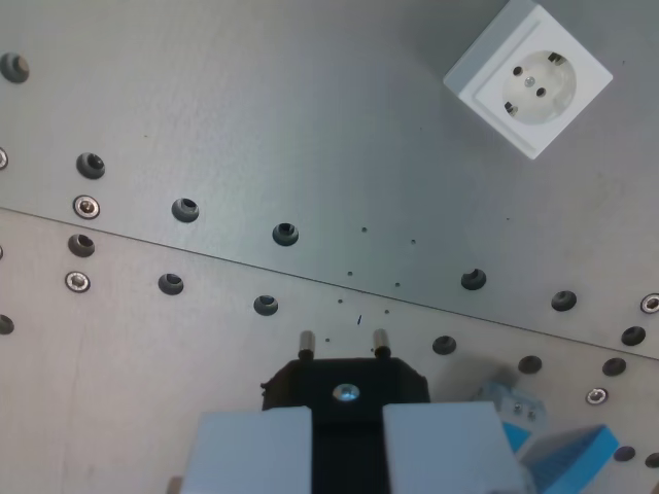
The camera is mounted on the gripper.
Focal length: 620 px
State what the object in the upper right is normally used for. Plugging in electrical devices
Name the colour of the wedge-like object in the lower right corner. Blue
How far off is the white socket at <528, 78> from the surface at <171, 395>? 35.1 cm
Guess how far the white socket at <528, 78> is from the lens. 35.2 cm
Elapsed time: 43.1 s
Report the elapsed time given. 43.1 s
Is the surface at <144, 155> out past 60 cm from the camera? no
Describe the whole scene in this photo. A robot gripper with two pale fingers reaches in from the bottom edge over a grey metal surface dotted with holes and screws. An electrical item sits in the upper right, and some blue objects lie near the lower right. A thin seam runs across the surface.
